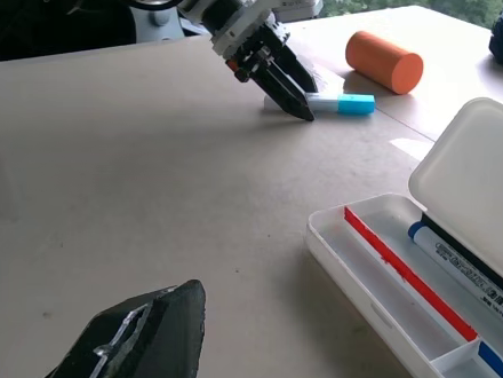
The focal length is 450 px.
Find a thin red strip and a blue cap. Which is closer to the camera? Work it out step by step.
Thin red strip: at (468, 332), depth ≈ 24.5 cm
Blue cap: at (360, 104), depth ≈ 45.4 cm
Depths: 24.5 < 45.4
Answer: thin red strip
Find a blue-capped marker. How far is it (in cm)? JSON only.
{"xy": [447, 258], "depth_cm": 29.4}
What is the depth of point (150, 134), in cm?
41.5
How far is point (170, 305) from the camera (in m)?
0.081
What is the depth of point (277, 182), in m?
0.363
